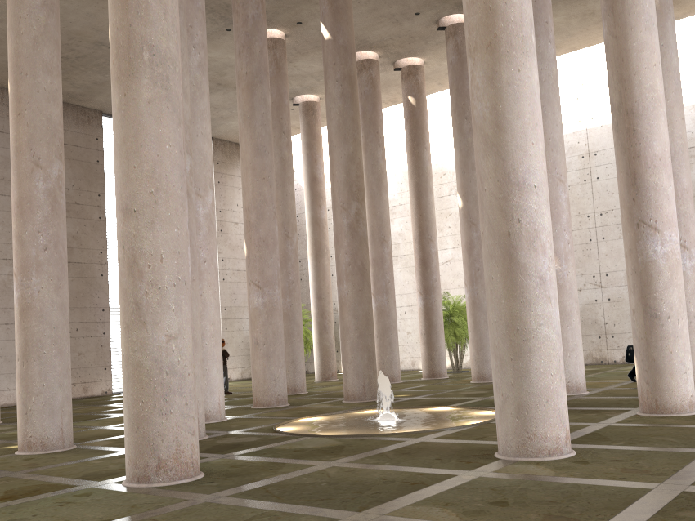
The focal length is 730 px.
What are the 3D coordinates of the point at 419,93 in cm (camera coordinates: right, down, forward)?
(238, -548, 2392)

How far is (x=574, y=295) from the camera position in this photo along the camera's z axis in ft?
49.1

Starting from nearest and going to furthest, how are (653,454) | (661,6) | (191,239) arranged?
(653,454), (191,239), (661,6)

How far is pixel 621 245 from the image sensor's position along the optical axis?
80.4 ft

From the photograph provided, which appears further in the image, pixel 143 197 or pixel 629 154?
pixel 629 154

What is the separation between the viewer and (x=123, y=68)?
819cm

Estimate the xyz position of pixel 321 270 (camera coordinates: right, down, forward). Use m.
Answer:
(-0.93, 0.37, 26.26)

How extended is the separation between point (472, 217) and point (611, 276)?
718cm

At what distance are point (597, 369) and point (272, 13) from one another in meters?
14.3

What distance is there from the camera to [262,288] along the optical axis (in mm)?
16641

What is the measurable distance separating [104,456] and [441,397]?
26.8 ft

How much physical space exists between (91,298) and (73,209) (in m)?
3.22

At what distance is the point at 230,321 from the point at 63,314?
64.5ft

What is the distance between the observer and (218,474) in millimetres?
8082

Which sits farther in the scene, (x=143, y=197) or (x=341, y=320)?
(x=341, y=320)

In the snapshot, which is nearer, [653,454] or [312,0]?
[653,454]

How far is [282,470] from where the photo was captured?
318 inches

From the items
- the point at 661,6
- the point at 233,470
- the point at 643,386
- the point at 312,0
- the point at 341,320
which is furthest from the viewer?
the point at 312,0

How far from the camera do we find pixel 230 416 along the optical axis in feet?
49.2

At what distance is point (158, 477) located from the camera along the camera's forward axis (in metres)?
7.66

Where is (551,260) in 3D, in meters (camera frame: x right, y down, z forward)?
(2.27, 0.00, 8.04)

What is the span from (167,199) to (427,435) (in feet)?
16.0

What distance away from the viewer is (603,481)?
21.1 feet
